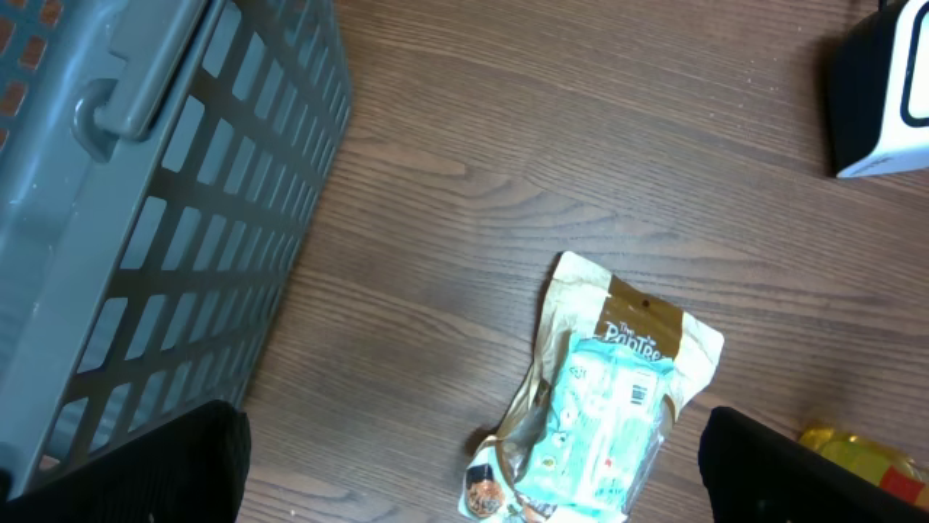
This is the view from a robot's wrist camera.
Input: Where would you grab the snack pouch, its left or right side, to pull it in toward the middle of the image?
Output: left
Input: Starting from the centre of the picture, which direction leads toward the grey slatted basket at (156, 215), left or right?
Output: left
